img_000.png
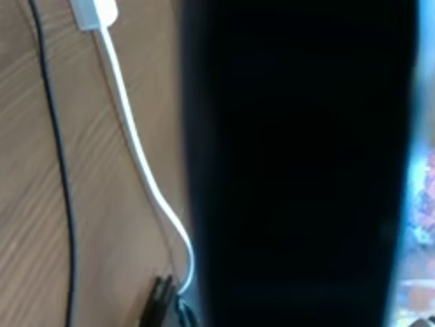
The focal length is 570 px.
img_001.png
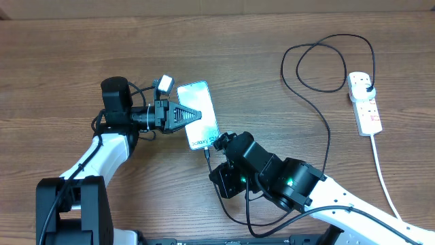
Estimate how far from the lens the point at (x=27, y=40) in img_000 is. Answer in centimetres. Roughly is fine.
46 cm
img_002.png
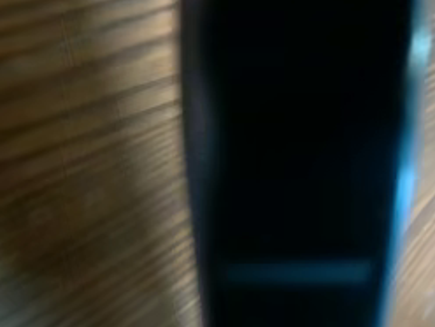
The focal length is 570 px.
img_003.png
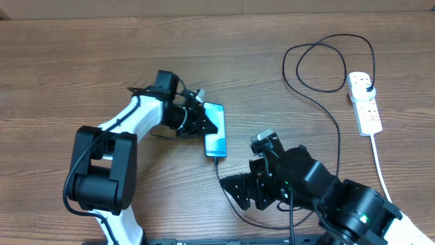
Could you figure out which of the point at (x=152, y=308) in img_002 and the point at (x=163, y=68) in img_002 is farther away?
the point at (x=152, y=308) in img_002
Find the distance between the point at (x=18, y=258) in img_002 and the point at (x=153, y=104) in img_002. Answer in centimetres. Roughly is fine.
4 cm
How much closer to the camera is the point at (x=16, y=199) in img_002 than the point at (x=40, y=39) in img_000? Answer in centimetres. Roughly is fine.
37 cm
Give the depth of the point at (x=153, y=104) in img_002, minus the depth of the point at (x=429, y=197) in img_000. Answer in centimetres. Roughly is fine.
-91 cm
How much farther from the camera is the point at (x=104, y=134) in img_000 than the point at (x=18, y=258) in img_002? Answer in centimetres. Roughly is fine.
46 cm
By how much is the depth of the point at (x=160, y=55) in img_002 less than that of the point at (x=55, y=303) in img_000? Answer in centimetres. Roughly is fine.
31 cm
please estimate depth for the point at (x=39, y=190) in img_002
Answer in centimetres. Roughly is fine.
12 cm
